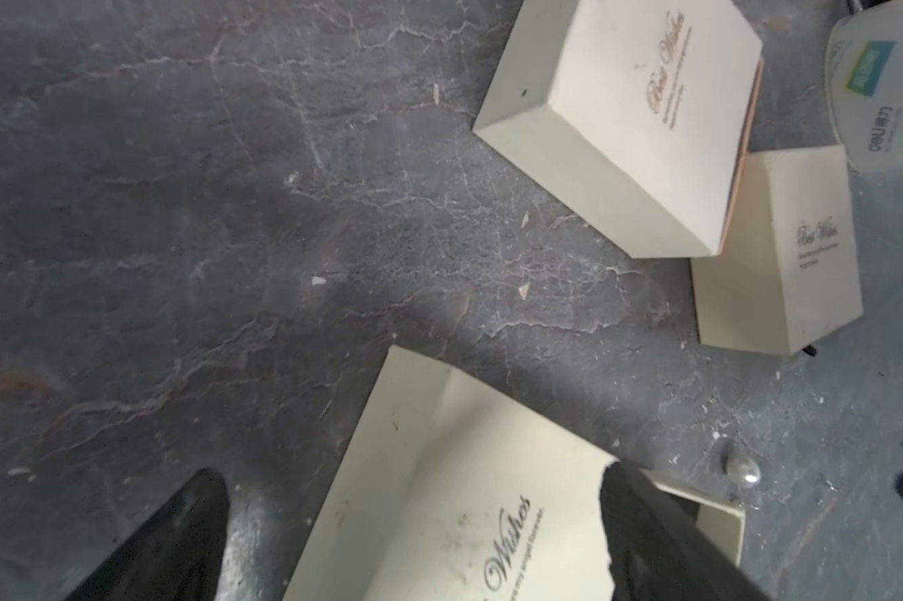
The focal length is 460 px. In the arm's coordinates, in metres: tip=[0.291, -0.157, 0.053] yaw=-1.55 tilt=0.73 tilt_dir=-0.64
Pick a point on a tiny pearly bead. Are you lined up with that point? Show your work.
Tiny pearly bead: pixel (744, 471)
Where the gripper would land if lowered vertically: (356, 448)
Gap right in the image ≈ 0.195 m
Gap up in the image ≈ -0.042 m
Image right, in the arm's axes = (cos(yaw), sin(yaw)) = (cos(-1.55), sin(-1.55)) = (0.021, -1.000)
Image up, in the arm's axes = (-sin(yaw), cos(yaw)) = (1.000, 0.021)
Move = gap right · image right + gap up · image up = 0.195 · (0.021, -1.000) + (-0.042) · (1.000, 0.021) = (-0.038, -0.196) m
New position = tip + move = (0.291, -0.157) + (-0.038, -0.196) = (0.253, -0.353) m
Distance to move = √((-0.038)² + (-0.196)²) = 0.200 m
Lined up (within 0.02 m)? 0.200 ≥ 0.02, so no
